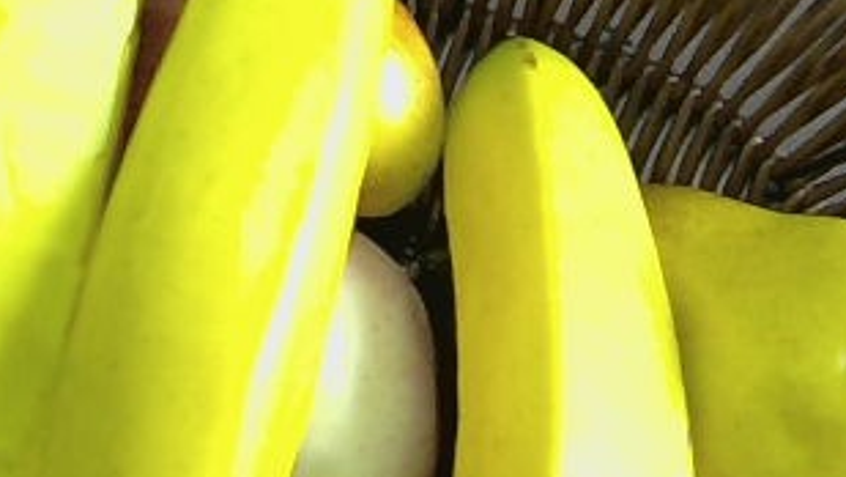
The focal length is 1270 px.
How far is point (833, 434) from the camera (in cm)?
21.8
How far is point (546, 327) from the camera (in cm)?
21.7
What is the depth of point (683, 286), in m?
0.241
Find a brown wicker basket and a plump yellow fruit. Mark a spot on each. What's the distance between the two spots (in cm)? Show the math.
Brown wicker basket: at (773, 72), depth ≈ 27.9 cm
Plump yellow fruit: at (190, 376), depth ≈ 19.2 cm
Gap in the image plane ≈ 13.2 cm
Depth gap = 27.9 − 19.2 = 8.7 cm
Total distance = √(gap in the image plane² + depth gap²) = √(13.2² + 8.7²) = 15.8 cm
